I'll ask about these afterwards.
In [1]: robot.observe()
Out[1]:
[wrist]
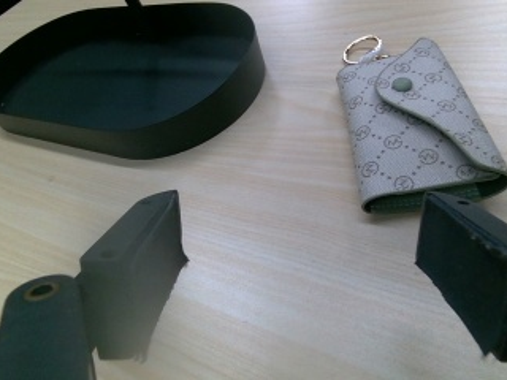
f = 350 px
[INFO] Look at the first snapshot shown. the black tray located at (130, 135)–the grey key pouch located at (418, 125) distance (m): 0.17
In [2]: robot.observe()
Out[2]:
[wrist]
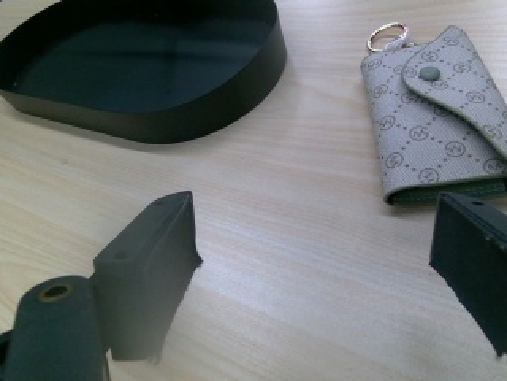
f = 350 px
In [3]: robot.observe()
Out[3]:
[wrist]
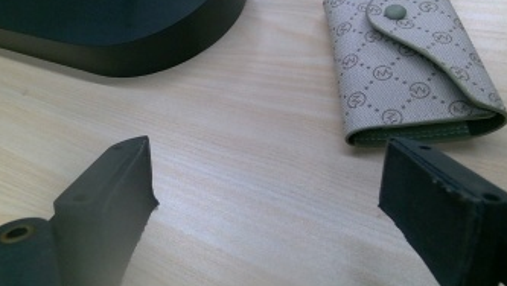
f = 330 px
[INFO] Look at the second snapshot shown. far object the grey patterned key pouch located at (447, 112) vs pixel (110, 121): pixel (110, 121)
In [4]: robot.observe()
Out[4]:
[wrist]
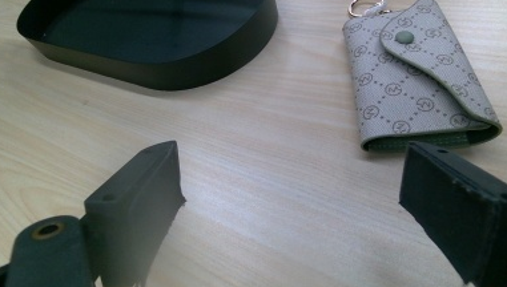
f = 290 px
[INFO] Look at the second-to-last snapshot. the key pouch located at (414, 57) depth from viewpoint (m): 0.16
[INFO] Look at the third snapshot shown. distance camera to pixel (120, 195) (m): 0.07
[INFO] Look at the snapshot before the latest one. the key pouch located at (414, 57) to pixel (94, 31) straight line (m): 0.23
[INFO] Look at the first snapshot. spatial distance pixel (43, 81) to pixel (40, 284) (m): 0.37
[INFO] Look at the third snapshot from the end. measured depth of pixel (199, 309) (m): 0.17
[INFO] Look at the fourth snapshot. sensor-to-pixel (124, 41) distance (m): 0.29
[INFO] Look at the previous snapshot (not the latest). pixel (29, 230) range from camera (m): 0.06
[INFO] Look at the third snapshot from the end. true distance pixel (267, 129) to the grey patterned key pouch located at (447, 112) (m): 0.11
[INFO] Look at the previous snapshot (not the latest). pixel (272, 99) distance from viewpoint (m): 0.19
